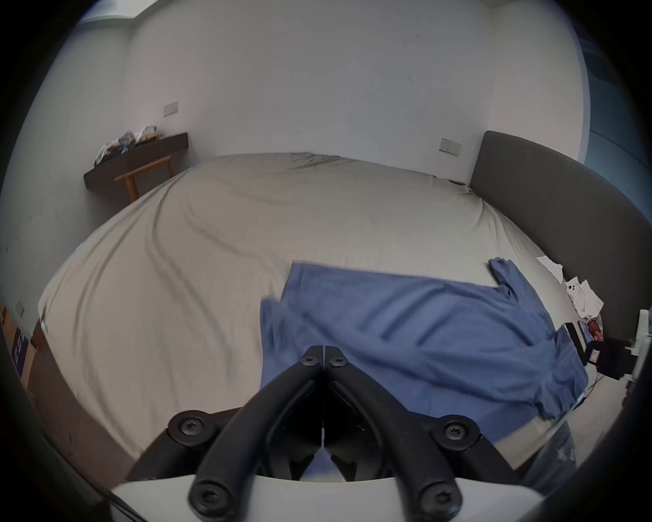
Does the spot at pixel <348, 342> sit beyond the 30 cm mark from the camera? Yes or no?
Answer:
No.
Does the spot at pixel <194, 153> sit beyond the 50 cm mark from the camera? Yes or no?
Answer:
Yes.
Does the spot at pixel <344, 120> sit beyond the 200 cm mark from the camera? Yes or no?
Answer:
No.
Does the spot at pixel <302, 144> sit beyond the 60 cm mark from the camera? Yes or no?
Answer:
Yes.
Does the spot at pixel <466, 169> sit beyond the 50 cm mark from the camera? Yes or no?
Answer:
Yes.
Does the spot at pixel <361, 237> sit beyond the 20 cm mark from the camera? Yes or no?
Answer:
Yes.
